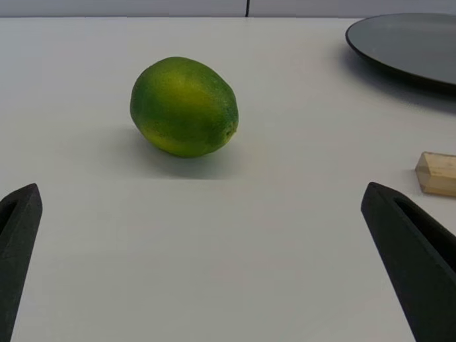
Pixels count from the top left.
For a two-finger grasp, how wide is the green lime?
0.076 m

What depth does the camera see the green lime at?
0.282 m

